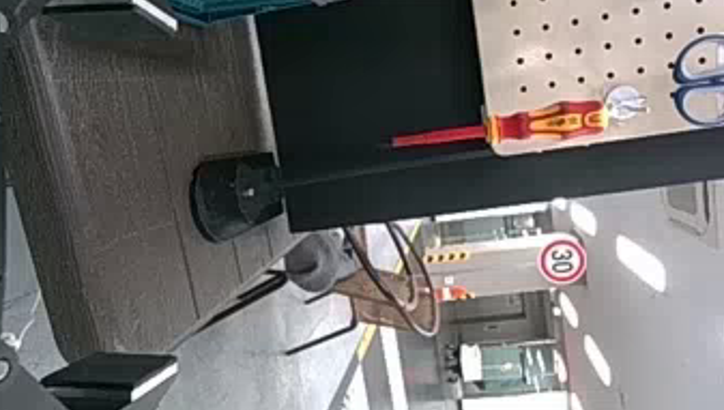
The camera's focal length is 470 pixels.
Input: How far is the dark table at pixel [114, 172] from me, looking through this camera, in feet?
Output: about 1.1 feet
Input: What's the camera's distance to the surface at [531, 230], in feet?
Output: about 17.3 feet
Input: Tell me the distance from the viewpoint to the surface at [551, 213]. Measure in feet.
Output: about 17.1 feet
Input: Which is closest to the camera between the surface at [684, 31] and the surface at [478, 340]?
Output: the surface at [684, 31]
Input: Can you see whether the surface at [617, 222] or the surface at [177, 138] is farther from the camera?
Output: the surface at [617, 222]
